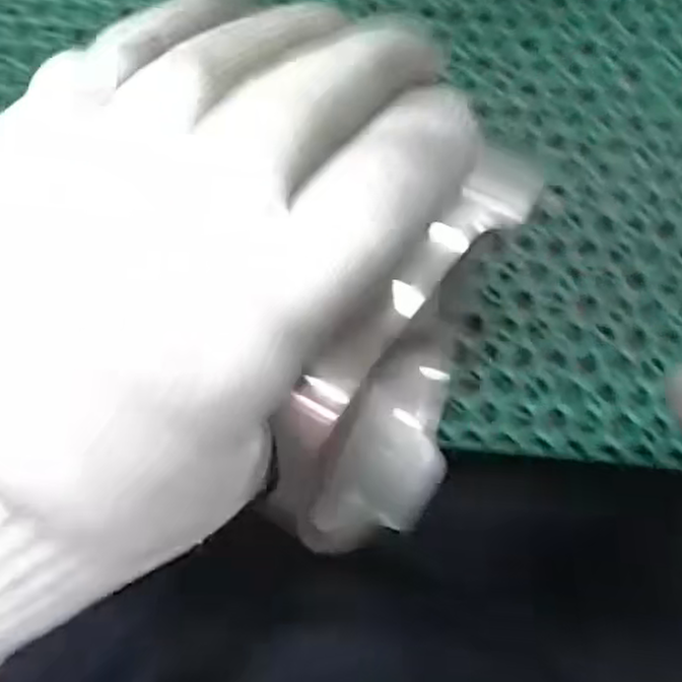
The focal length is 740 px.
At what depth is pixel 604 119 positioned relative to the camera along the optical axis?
279 millimetres

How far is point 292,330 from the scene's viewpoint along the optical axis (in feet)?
0.400

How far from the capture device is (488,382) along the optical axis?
0.896ft

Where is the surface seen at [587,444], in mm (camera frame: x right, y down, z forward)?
(86, 33, 269)

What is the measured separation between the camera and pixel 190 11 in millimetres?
153

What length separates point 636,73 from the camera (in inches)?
11.03

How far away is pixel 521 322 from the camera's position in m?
0.275

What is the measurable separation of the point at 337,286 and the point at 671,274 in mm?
198

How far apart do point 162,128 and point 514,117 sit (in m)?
0.187

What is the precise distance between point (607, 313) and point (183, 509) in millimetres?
192

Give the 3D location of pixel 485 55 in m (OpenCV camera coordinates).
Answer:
(0.058, -0.117, 0.282)

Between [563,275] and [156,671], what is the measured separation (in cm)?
26.3

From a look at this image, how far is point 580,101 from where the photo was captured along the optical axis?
279mm

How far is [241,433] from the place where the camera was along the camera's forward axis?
130 millimetres

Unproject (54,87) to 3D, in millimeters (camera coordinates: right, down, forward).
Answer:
(-55, -49, 134)

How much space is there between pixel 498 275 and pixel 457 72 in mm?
84

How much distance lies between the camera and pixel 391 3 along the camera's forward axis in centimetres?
28.4
